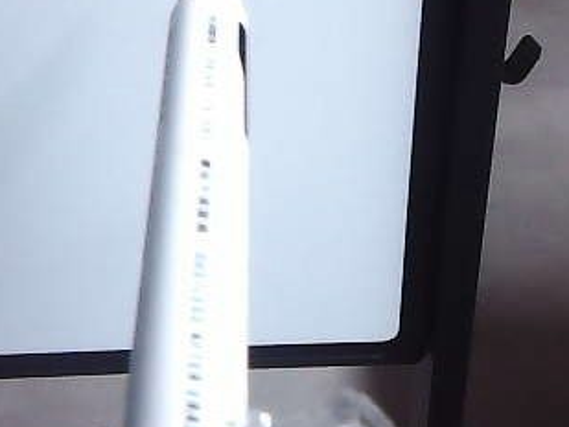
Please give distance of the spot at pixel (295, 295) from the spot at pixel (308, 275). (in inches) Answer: 0.6 inches
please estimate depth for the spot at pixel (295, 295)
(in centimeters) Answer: 47.0 centimeters
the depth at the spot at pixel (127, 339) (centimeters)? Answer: 47.5 centimeters
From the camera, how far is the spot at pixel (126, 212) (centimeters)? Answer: 43.3 centimeters
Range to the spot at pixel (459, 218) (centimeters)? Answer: 43.4 centimeters
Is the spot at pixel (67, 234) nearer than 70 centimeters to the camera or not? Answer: yep
